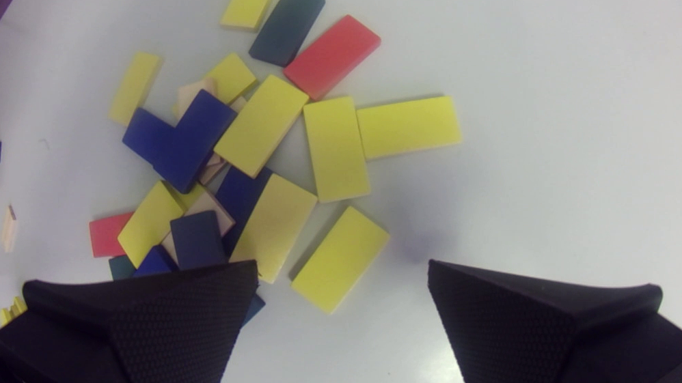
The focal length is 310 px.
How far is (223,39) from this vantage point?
0.138 m

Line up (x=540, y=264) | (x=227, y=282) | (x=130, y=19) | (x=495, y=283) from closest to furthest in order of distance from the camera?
1. (x=495, y=283)
2. (x=227, y=282)
3. (x=540, y=264)
4. (x=130, y=19)

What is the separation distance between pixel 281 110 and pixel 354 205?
50mm

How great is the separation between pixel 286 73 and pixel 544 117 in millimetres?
123

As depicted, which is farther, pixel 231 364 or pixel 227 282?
pixel 231 364

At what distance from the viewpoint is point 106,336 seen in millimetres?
39

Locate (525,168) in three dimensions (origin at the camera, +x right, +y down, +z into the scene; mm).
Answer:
(83, -10, 124)

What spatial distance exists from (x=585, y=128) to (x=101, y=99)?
0.275 m

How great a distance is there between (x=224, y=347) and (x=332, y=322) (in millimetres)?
51

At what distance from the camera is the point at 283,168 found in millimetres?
131

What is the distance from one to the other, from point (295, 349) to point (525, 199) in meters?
0.124

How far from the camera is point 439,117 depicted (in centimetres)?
12.3

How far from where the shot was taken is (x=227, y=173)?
0.128 metres

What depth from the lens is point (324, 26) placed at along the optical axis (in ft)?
0.440

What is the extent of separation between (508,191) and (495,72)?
0.184ft

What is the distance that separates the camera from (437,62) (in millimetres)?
129

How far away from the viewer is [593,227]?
11.9 cm

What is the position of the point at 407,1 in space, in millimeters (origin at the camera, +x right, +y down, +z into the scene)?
(33, -94, 132)

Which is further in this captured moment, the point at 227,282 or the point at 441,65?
the point at 441,65

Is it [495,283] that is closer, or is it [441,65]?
[495,283]

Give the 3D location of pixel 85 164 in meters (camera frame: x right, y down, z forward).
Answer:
(-0.157, -0.016, 0.143)

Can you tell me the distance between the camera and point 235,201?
5.01 inches

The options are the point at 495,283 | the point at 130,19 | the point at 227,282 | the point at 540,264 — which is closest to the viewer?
the point at 495,283
